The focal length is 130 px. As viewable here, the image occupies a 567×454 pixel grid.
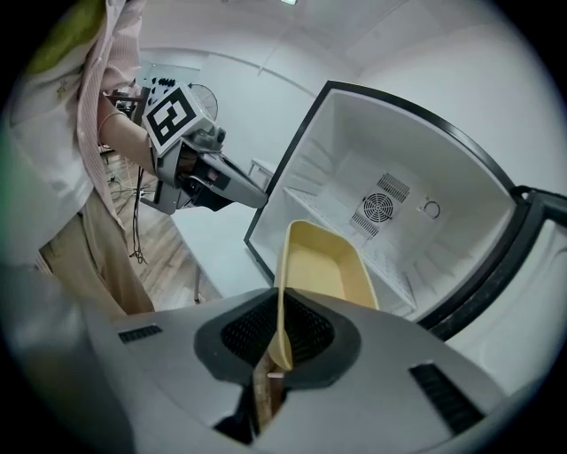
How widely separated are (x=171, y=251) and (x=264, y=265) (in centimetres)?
142.9

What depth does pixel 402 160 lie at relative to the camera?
0.864 ft

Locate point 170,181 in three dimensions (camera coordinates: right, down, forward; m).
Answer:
(-0.143, -0.054, 0.135)

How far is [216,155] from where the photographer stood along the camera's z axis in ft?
0.553

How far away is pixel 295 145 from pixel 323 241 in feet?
0.691

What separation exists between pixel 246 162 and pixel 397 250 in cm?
285.7

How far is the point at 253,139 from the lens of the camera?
2363 millimetres

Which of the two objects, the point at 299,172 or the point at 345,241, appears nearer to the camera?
the point at 345,241

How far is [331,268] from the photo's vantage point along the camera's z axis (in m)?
0.177

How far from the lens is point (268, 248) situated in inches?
15.01

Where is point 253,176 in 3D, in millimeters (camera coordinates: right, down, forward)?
(-603, -963, 2564)

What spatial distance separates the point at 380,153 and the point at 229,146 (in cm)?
281.4

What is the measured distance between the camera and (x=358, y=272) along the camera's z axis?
0.153 m

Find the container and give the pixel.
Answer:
[323, 266]

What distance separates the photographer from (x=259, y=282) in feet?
1.141

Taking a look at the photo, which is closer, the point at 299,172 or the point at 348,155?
the point at 299,172

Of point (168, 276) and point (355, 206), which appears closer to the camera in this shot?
point (355, 206)

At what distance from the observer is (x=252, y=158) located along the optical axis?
2546 mm
